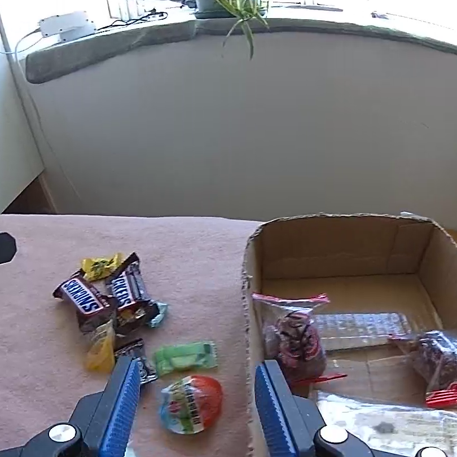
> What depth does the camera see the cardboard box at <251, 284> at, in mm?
It's about 232 millimeters away.
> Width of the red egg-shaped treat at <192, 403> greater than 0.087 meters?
no
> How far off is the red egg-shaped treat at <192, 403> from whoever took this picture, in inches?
Roughly 8.6 inches from the viewpoint.
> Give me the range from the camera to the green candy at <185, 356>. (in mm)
It's roughly 255 millimeters from the lens.
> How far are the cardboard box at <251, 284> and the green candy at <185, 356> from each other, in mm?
Roughly 73 millimeters in a straight line.
